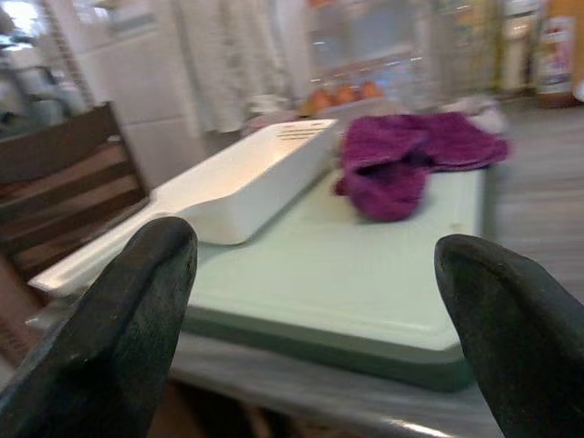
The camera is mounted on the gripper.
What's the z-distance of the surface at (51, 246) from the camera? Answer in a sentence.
The depth is 87.5 centimetres.

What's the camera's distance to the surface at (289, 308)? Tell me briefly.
Close to 24.0 centimetres.

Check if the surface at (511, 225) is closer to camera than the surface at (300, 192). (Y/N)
Y

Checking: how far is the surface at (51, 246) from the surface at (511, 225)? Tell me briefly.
About 95.4 centimetres apart.

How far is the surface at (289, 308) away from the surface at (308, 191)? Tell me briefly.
About 17.7 centimetres apart.

